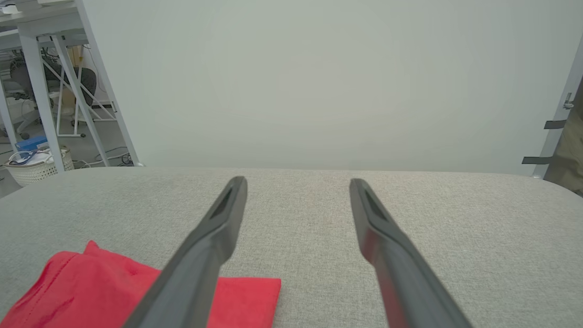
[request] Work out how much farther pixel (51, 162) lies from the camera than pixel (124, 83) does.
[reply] 55.1 cm.
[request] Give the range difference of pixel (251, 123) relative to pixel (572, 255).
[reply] 46.0 cm.
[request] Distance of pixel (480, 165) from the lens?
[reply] 65.7 cm.
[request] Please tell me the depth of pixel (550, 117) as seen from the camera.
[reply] 57.5 cm.
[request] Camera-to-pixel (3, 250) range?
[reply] 33.5 cm.
